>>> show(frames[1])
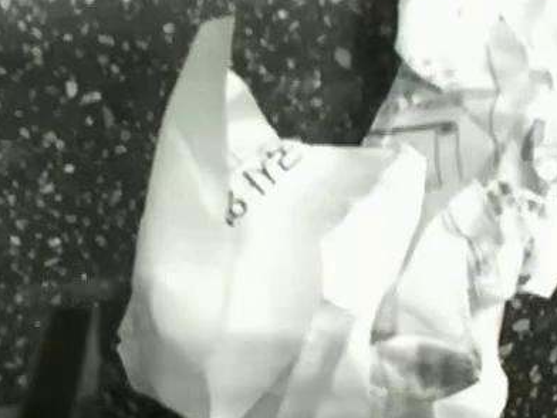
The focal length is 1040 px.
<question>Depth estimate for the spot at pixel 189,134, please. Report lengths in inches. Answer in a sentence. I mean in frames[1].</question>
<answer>I'd say 7.1 inches.</answer>
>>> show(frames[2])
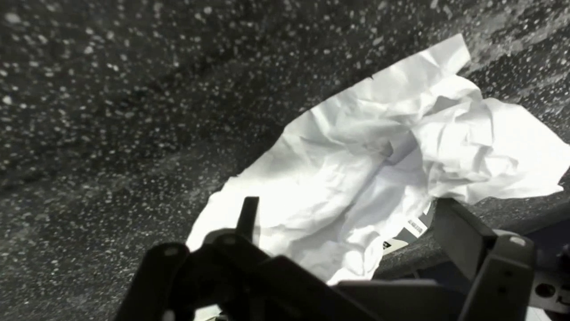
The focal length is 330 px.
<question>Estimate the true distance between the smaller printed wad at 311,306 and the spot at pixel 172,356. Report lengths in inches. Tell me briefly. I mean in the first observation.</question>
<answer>Just about 1.0 inches.</answer>
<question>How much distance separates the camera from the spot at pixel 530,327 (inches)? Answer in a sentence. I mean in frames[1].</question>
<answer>I'd estimate 9.3 inches.</answer>
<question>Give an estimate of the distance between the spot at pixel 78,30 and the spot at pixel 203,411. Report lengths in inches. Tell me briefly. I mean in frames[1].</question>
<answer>~3.1 inches</answer>
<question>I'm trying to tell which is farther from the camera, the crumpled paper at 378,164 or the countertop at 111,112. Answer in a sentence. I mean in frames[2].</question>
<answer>It would be the crumpled paper.</answer>
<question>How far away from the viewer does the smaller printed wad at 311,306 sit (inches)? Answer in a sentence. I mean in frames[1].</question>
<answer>Its depth is about 6.6 inches.</answer>
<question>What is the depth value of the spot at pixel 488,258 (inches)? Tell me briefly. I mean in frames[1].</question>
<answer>7.1 inches.</answer>
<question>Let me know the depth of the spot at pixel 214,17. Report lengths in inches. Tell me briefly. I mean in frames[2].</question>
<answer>Approximately 4.5 inches.</answer>
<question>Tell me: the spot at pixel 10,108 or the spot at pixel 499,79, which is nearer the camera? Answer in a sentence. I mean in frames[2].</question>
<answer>The spot at pixel 10,108 is the nearer one.</answer>
